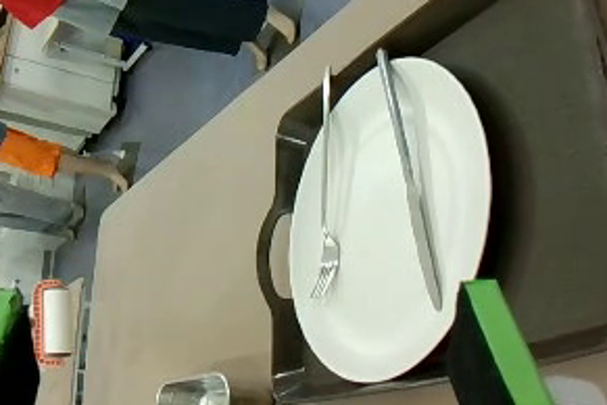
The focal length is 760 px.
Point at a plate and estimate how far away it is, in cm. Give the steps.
Location: (376, 322)
Edge pixels: (367, 380), (413, 58)
Span in the image = √((413 − 367)² + (380 − 58)²) = 325 px
Actual span ≈ 25.2 cm
Depth = focal length × actual span ÷ span in the image = 760 × 25.2 ÷ 325 = 58.9 cm
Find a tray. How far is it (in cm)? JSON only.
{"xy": [516, 28], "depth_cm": 52.3}
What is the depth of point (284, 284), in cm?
72.4
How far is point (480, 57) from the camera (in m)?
0.552
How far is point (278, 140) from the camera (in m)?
0.752
